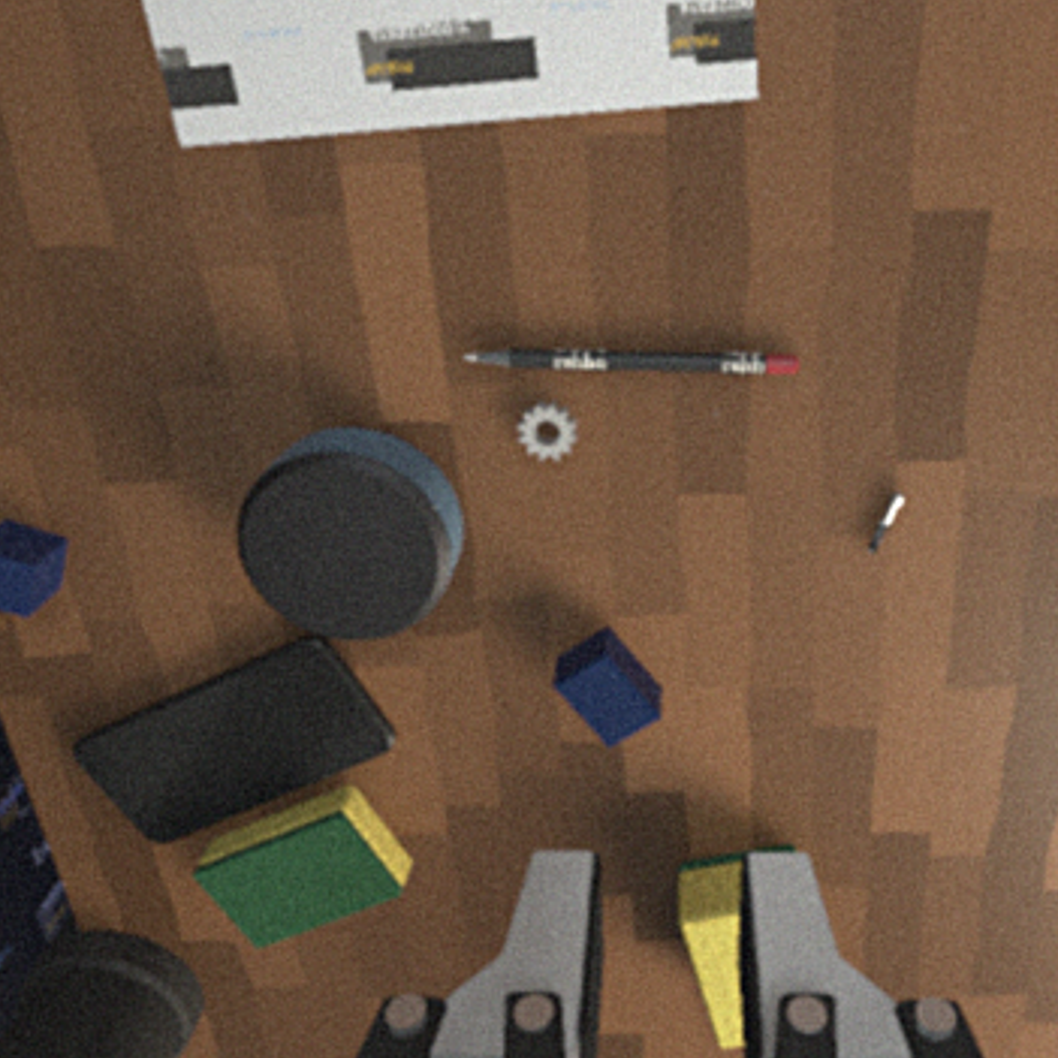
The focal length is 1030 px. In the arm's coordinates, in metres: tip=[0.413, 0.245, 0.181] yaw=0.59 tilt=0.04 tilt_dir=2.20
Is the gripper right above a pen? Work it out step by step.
Pen: at (643, 360)
Spot straight below the gripper: (673, 360)
Error right in the picture: about -0.012 m
Error up in the picture: about 0.001 m
Picture right, in the arm's axes = (cos(yaw), sin(yaw)) = (cos(0.59), sin(0.59)) = (0.831, 0.556)
Picture up, in the arm's axes = (-sin(yaw), cos(yaw)) = (-0.556, 0.831)
Move = error right * picture right + error up * picture up = -0.012 * (0.831, 0.556) + 0.001 * (-0.556, 0.831) = (-0.011, -0.006) m
New position = tip + move = (0.413, 0.245) + (-0.011, -0.006) = (0.402, 0.239) m
Distance to move = sqrt((-0.011)^2 + (-0.006)^2) = 0.013 m
Lined up (within 0.02 m)? 0.013 < 0.02, so yes
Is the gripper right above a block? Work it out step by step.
Block: at (607, 688)
Spot straight below the gripper: (673, 360)
Error right in the picture: about -0.028 m
Error up in the picture: about -0.141 m
Picture right, in the arm's axes = (cos(yaw), sin(yaw)) = (cos(0.59), sin(0.59)) = (0.831, 0.556)
Picture up, in the arm's axes = (-sin(yaw), cos(yaw)) = (-0.556, 0.831)
Move = error right * picture right + error up * picture up = -0.028 * (0.831, 0.556) + (-0.141) * (-0.556, 0.831) = (0.055, -0.133) m
New position = tip + move = (0.413, 0.245) + (0.055, -0.133) = (0.468, 0.112) m
Distance to move = sqrt(0.055^2 + (-0.133)^2) = 0.144 m
Lined up (within 0.02 m)? 0.144 >= 0.02, so no
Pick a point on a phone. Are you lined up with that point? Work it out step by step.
Phone: at (236, 739)
Spot straight below the gripper: (673, 360)
Error right in the picture: about -0.203 m
Error up in the picture: about -0.182 m
Picture right, in the arm's axes = (cos(yaw), sin(yaw)) = (cos(0.59), sin(0.59)) = (0.831, 0.556)
Picture up, in the arm's axes = (-sin(yaw), cos(yaw)) = (-0.556, 0.831)
Move = error right * picture right + error up * picture up = -0.203 * (0.831, 0.556) + (-0.182) * (-0.556, 0.831) = (-0.068, -0.264) m
New position = tip + move = (0.413, 0.245) + (-0.068, -0.264) = (0.345, -0.019) m
Distance to move = sqrt((-0.068)^2 + (-0.264)^2) = 0.273 m
Lined up (within 0.02 m)? 0.273 >= 0.02, so no
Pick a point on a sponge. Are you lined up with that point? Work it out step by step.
Sponge: at (302, 869)
Spot straight below the gripper: (673, 360)
Error right in the picture: about -0.176 m
Error up in the picture: about -0.245 m
Picture right, in the arm's axes = (cos(yaw), sin(yaw)) = (cos(0.59), sin(0.59)) = (0.831, 0.556)
Picture up, in the arm's axes = (-sin(yaw), cos(yaw)) = (-0.556, 0.831)
Move = error right * picture right + error up * picture up = -0.176 * (0.831, 0.556) + (-0.245) * (-0.556, 0.831) = (-0.010, -0.301) m
New position = tip + move = (0.413, 0.245) + (-0.010, -0.301) = (0.403, -0.056) m
Distance to move = sqrt((-0.010)^2 + (-0.301)^2) = 0.301 m
Lined up (within 0.02 m)? 0.301 >= 0.02, so no
